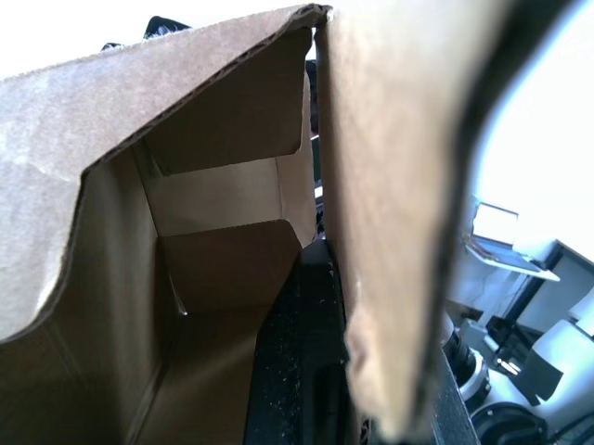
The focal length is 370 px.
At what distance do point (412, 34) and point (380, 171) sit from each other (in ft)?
0.066

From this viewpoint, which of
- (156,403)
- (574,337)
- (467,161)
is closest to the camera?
(467,161)

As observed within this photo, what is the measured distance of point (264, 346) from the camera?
6.3cm

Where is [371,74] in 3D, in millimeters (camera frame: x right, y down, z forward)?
(12, -24, 59)

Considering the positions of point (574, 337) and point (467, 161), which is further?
point (574, 337)

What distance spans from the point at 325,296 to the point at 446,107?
3.9 centimetres

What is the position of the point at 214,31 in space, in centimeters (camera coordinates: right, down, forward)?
(-1.2, -2.8, 5.2)

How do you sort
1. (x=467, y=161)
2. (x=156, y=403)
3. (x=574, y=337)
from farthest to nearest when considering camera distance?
1. (x=574, y=337)
2. (x=156, y=403)
3. (x=467, y=161)

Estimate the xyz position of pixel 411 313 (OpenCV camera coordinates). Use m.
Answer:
(0.014, 0.012, 0.046)

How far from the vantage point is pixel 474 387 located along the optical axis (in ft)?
1.080

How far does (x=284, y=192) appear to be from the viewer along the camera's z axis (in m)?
0.146

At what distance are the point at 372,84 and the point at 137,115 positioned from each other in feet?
0.118

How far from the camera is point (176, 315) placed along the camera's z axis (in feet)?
0.486

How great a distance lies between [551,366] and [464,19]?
374mm

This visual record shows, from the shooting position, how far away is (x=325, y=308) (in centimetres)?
6.5

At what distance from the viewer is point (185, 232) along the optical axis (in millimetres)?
139

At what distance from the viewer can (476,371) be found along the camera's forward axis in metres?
0.332

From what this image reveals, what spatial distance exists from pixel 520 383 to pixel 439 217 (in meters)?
0.392

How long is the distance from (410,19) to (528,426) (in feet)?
1.251

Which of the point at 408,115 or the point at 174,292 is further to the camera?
the point at 174,292

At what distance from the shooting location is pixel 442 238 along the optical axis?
4.1 centimetres

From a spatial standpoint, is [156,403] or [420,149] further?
[156,403]

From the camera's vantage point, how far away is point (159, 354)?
0.405ft
